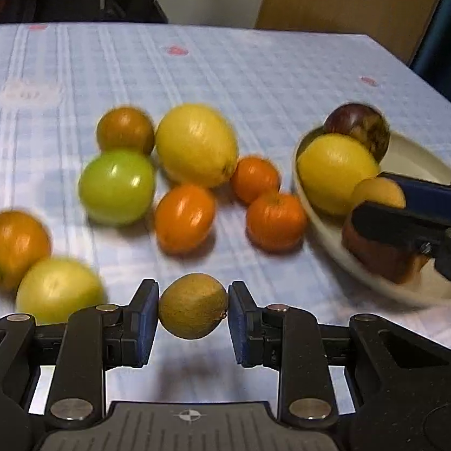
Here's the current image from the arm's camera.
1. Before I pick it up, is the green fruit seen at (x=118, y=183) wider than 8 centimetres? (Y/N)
N
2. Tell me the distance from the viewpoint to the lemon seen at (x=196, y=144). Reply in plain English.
By my estimate, the lemon seen at (x=196, y=144) is 24.8 centimetres from the camera.
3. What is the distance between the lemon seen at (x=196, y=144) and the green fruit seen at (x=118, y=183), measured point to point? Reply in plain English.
The Euclidean distance from the lemon seen at (x=196, y=144) to the green fruit seen at (x=118, y=183) measures 5.7 centimetres.
